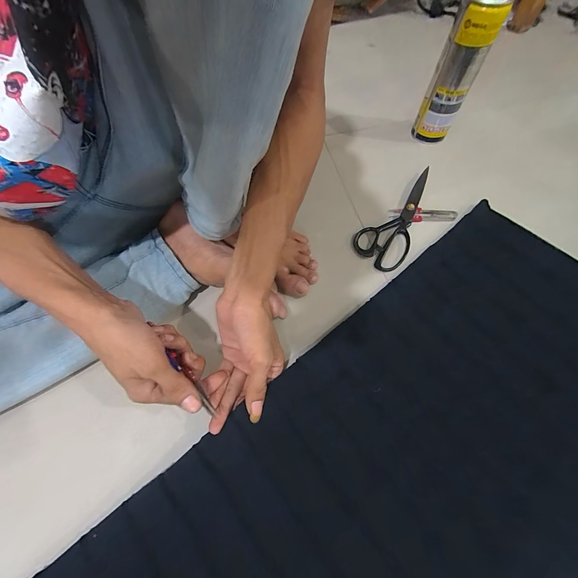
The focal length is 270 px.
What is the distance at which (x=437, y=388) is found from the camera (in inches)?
13.31

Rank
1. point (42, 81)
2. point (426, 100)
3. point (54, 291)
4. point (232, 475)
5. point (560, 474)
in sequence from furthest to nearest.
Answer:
1. point (426, 100)
2. point (560, 474)
3. point (232, 475)
4. point (54, 291)
5. point (42, 81)

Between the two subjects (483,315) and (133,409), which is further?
(483,315)

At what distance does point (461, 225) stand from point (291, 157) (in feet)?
0.982

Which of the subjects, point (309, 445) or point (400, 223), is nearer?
point (309, 445)

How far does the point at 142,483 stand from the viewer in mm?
298

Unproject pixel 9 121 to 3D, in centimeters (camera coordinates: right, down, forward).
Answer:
(-17.6, -10.5, 17.2)

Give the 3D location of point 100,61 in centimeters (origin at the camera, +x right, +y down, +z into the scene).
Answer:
(-13.5, -16.3, 19.5)

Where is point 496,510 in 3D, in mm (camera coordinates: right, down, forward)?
(219, 234, 287)

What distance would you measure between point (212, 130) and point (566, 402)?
506 millimetres

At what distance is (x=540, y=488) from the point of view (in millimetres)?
301

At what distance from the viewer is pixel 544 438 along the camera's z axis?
32.8cm

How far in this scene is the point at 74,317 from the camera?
23.2cm

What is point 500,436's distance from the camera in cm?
32.3

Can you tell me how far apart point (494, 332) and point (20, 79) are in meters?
0.522

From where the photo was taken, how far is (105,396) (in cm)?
33.6

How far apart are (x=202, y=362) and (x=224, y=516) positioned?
0.152 metres

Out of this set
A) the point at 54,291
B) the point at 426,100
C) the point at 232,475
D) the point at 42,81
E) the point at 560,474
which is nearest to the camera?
the point at 42,81

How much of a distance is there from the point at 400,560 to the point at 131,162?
475 mm

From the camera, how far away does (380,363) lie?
349mm

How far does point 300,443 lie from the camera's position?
0.303 metres

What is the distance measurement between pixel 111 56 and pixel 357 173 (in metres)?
0.411

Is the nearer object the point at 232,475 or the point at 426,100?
the point at 232,475
